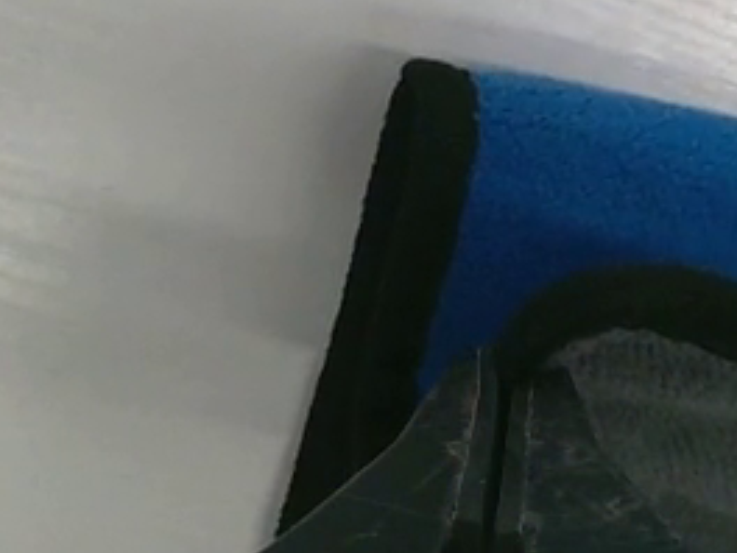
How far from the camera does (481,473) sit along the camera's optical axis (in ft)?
0.33

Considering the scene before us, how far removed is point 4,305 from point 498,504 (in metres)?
0.11

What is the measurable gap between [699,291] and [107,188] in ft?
0.31

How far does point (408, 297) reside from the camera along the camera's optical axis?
0.17 m

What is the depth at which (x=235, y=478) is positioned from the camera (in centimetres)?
19.2

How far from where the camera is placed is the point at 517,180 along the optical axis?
166mm

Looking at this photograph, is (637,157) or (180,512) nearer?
(637,157)

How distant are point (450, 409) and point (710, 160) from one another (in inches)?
3.03

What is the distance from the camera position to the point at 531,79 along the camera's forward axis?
0.17 metres

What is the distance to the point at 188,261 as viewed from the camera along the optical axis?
18.0 centimetres

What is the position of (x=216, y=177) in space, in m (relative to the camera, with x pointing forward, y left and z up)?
(0.177, 0.023, 0.015)

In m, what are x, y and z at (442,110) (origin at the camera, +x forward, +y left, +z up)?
(0.165, -0.011, 0.025)

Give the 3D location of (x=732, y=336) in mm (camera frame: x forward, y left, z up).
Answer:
(173, -60, -10)

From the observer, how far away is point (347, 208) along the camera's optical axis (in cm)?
18.1

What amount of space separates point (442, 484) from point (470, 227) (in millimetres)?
76

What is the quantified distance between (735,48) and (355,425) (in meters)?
0.09

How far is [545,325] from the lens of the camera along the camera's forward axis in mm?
163

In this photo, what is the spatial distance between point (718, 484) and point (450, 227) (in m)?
0.07

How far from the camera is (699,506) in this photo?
0.19 m
